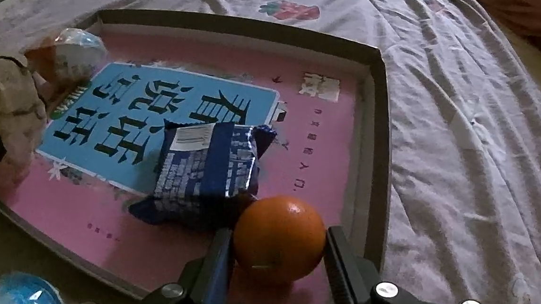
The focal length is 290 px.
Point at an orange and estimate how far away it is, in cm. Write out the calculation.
Pixel: (279, 234)
Edges: (233, 239), (325, 239)
Span in the image = 325 − 233 = 92 px
Physical span ≈ 3.5 cm
Distance = focal length × physical span / span in the image = 290 × 3.5 / 92 = 11.0 cm
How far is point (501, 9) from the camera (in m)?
0.453
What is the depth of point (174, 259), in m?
0.128
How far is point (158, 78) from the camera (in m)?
0.214
